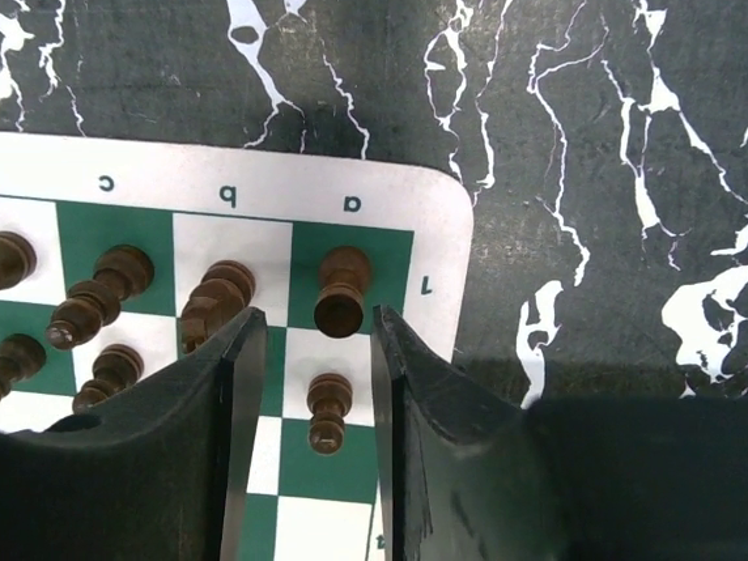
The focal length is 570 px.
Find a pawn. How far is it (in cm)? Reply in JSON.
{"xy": [326, 408], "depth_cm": 18.6}
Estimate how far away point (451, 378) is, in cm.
9.4
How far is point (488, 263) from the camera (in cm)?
17.7
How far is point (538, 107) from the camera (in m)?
0.158
